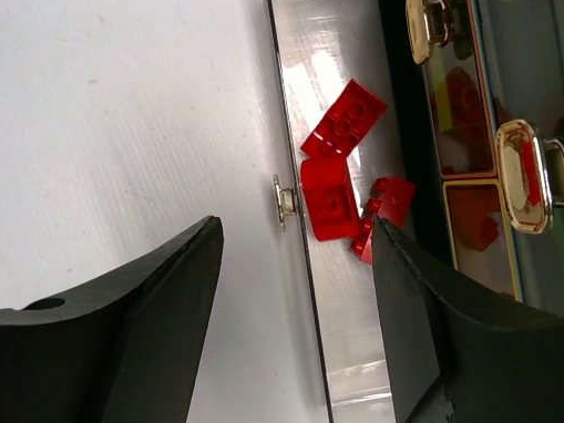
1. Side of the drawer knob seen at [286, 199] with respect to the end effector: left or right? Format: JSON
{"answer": "left"}
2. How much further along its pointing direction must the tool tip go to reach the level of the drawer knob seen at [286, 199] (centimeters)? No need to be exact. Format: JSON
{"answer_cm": 10}
